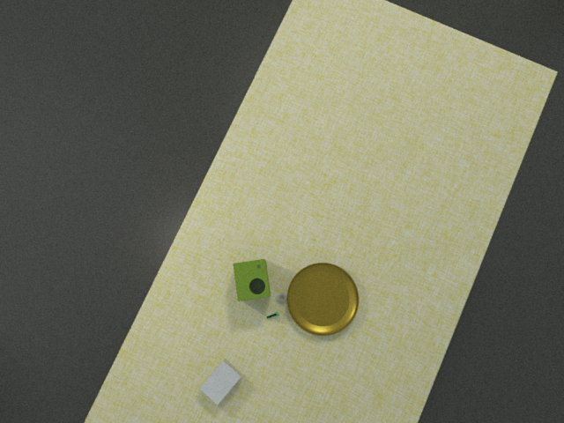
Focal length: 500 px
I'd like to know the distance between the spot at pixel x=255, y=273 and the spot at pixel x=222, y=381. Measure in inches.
Approximately 8.7 inches.
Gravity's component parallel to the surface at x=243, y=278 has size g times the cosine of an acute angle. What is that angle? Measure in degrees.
Approximately 90 deg.
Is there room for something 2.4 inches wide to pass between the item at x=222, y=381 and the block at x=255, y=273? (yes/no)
Yes.
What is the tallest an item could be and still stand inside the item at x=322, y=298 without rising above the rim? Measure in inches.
Approximately 0.4 inches.
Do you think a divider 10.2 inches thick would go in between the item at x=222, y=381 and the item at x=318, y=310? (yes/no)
No.
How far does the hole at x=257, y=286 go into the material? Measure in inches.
Approximately 1.9 inches.
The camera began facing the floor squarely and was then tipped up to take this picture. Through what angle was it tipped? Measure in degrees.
Approximately 9 deg.
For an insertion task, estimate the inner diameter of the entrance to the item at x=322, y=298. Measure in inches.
Approximately 5.7 inches.
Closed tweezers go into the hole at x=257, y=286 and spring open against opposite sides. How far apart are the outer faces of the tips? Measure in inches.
Approximately 1.2 inches.
